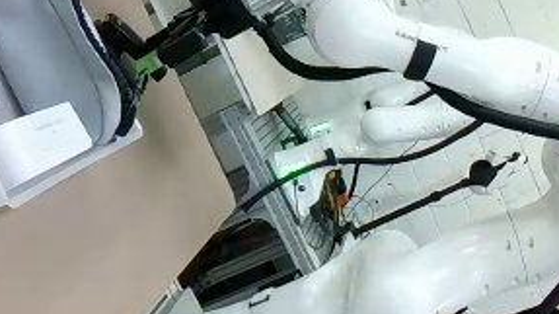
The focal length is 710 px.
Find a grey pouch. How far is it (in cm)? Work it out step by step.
Position in the image: (47, 47)
Edge pixels: (9, 86), (99, 38)
Size in the image = √((99 − 9)² + (86 − 38)²) = 102 px
True size ≈ 10.1 cm
Distance = focal length × true size ÷ size in the image = 710 × 10.1 ÷ 102 = 70.3 cm
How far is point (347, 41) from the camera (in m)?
0.832
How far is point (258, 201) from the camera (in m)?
1.961
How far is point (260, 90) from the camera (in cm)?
205.8
